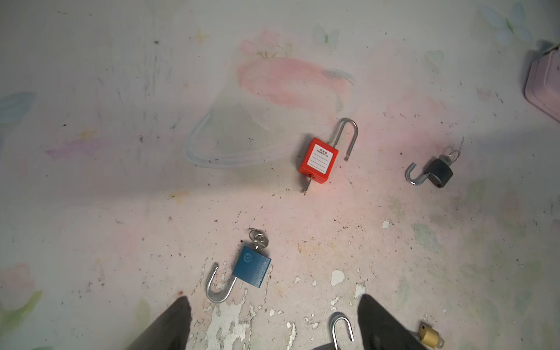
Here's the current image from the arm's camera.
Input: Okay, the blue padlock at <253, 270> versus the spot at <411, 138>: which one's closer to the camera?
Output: the blue padlock at <253, 270>
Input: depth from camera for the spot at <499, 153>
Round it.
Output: 0.32 m
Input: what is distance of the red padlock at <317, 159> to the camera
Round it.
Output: 0.26 m
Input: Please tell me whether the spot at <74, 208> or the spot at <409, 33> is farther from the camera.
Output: the spot at <409, 33>
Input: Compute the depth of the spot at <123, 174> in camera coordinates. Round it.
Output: 0.25 m
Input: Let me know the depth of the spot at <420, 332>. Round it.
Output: 0.26 m
